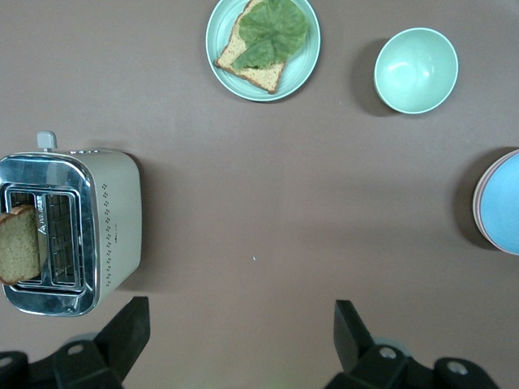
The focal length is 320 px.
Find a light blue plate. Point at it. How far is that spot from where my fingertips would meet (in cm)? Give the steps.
Where the fingertips would meet: at (242, 316), depth ≈ 16.4 cm
Light blue plate: at (496, 194), depth ≈ 56.2 cm
Ahead = object depth - fingertip depth = 56.2 - 16.4 = 39.8 cm
Right of the fingertips ≈ 43.4 cm
Down from the fingertips ≈ -6.8 cm
Straight-line distance = sqrt(ahead^2 + right^2 + down^2) = sqrt(39.8^2 + 43.4^2 + (-6.8)^2) = 59.3 cm
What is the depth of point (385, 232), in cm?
61.1
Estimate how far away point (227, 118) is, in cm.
58.5
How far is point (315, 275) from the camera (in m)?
0.632
